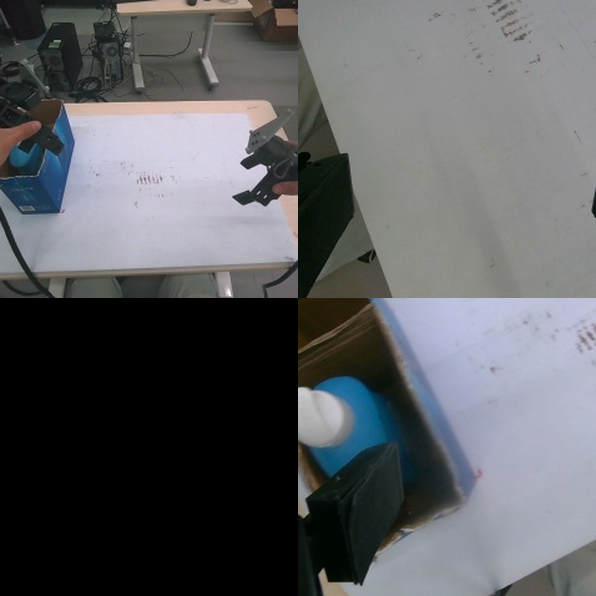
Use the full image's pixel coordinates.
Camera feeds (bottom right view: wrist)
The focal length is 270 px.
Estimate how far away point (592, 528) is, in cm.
34.3
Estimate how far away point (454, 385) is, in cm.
34.6
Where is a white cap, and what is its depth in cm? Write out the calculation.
Position in the image: (317, 416)
Endpoints: (319, 390), (319, 447)
Size in the image = 447 − 390 = 57 px
Actual size ≈ 3.4 cm
Depth = focal length × actual size / size in the image = 270 × 3.4 / 57 = 16.1 cm
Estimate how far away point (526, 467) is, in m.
0.344
